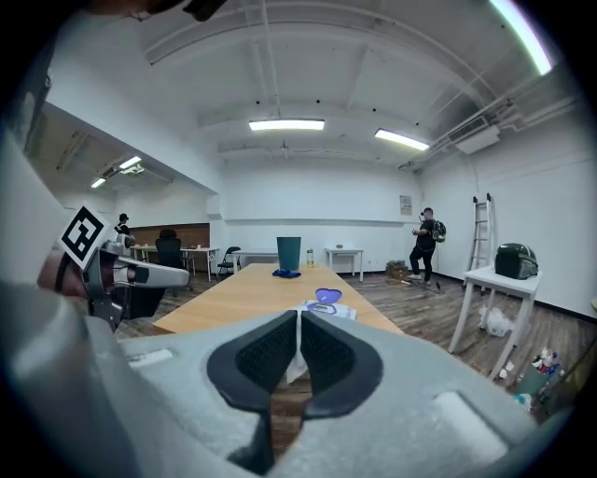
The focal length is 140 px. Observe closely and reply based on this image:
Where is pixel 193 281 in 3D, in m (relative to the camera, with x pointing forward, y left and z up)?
(2.672, 2.421, -0.941)

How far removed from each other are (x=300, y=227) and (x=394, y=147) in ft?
10.48

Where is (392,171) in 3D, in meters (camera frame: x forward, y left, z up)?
(3.389, -2.641, 1.976)

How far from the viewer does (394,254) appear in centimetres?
351.2

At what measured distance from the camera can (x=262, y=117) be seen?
6.657ft

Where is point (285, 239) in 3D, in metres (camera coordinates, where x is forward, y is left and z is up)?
(1.129, 0.117, 0.004)

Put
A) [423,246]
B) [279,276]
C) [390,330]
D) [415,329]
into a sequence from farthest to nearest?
[423,246]
[415,329]
[279,276]
[390,330]

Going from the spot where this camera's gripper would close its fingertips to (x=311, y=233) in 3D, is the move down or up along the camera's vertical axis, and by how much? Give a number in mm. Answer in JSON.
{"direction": "up", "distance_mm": 204}

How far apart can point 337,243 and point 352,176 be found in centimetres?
177.9

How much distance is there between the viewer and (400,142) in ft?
6.58

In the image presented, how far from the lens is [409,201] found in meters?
3.43

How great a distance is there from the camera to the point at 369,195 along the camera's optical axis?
3.40 metres

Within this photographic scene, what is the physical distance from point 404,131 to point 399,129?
138 millimetres

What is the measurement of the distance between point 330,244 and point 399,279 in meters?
1.93

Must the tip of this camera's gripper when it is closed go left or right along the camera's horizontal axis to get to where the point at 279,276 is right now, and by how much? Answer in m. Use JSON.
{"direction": "left", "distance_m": 0.143}

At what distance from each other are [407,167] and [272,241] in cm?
435.2

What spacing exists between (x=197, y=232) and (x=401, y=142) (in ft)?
16.80

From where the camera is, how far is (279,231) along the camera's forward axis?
3.43m

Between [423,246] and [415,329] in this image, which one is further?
[423,246]

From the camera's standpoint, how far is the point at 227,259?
3.33 m

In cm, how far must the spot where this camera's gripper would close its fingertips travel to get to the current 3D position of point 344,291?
67.2

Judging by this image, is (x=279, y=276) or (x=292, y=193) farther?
(x=292, y=193)

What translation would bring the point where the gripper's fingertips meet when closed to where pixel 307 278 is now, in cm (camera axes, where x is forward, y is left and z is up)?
(83.2, -5.5, -21.1)

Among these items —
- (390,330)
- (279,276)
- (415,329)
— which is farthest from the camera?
(415,329)

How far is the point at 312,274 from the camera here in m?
1.04

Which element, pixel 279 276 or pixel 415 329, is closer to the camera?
pixel 279 276

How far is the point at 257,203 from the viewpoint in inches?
130.54
